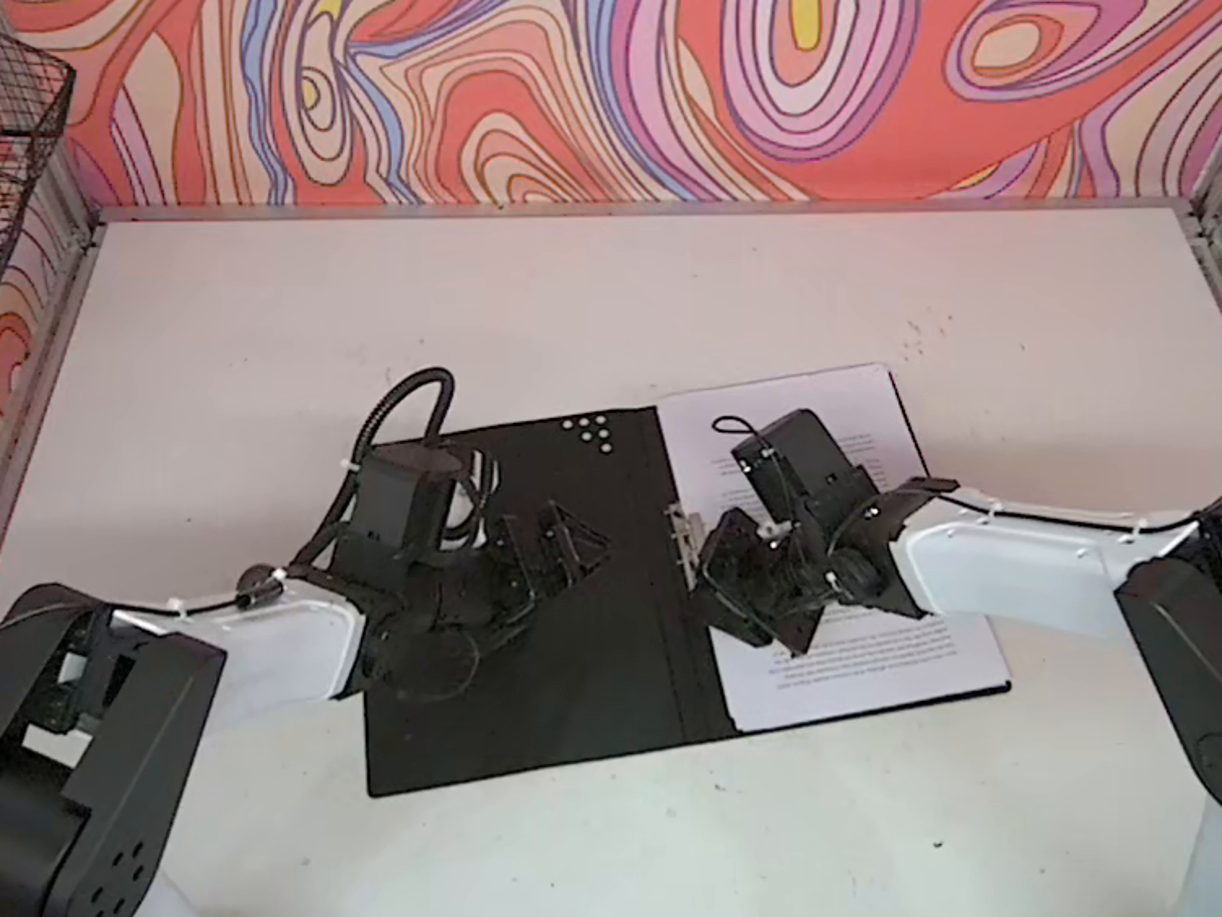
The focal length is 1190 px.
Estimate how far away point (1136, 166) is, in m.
1.269
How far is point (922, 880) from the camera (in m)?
0.826
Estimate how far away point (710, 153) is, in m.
1.238
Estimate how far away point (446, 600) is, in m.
0.796
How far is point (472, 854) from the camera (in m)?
0.848
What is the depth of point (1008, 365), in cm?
111.0
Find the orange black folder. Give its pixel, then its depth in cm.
(628, 662), 91.6 cm
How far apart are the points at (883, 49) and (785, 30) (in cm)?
10.0
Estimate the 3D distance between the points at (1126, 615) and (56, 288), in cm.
107.2
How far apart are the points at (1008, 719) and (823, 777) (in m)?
0.154
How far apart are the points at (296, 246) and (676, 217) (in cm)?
40.1
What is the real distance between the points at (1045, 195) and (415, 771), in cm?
88.2
